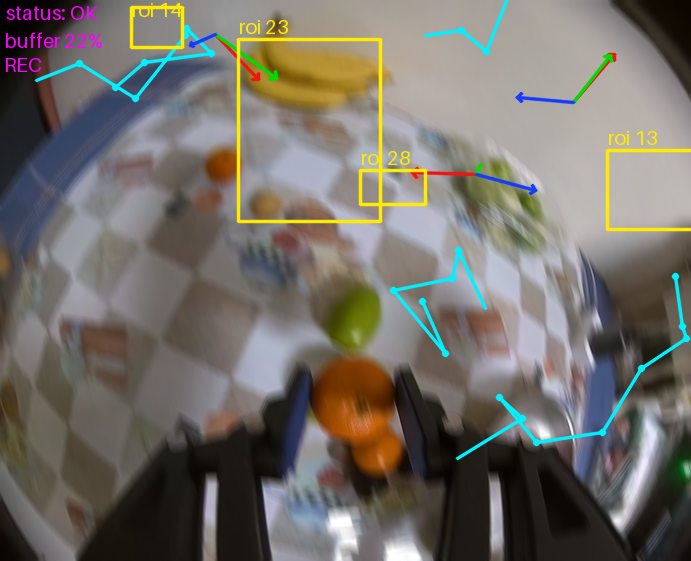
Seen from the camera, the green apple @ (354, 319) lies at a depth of 18.6 centimetres.
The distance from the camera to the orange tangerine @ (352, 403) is 10.2 centimetres.
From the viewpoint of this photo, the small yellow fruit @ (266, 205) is 20.7 centimetres away.
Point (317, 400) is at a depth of 10.6 centimetres.
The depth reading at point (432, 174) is 31.3 centimetres.
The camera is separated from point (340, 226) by 24.3 centimetres.
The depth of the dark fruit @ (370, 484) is 16.2 centimetres.
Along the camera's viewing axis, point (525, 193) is 33.2 centimetres out.
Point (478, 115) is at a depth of 30.5 centimetres.
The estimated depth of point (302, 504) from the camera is 15.8 centimetres.
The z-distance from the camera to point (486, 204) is 29.8 centimetres.
